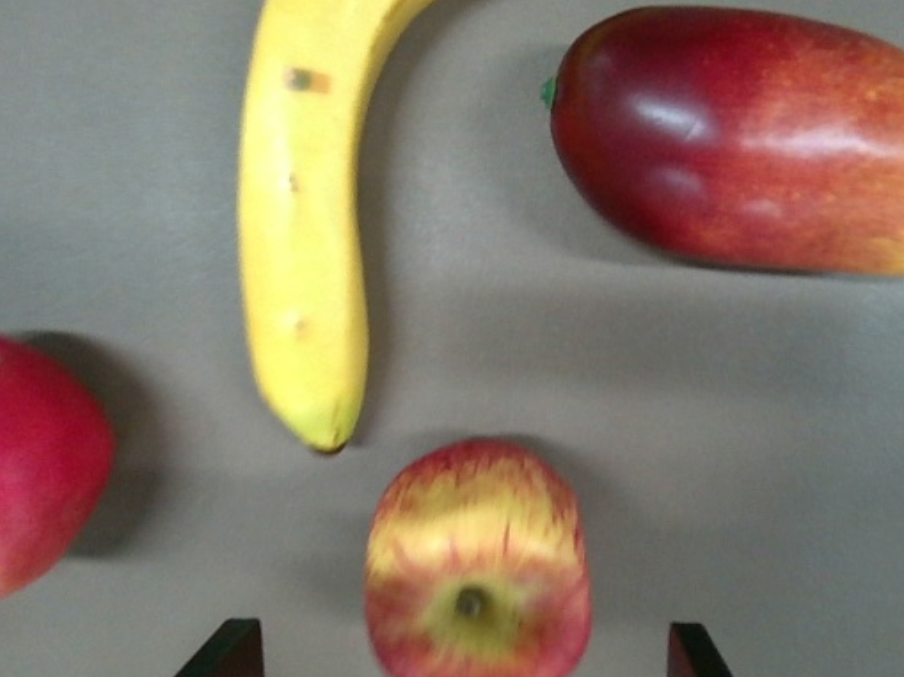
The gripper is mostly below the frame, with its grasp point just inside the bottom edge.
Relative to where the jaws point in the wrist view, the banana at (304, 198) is 0.11 m up.
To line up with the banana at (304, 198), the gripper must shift left.
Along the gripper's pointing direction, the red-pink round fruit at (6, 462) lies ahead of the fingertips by 0.02 m.
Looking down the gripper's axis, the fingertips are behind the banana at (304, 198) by 0.03 m.
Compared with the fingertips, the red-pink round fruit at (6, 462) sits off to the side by 0.12 m to the left.
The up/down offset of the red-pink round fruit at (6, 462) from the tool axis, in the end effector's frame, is 0.04 m up.
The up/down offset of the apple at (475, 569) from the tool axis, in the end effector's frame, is 0.02 m up.
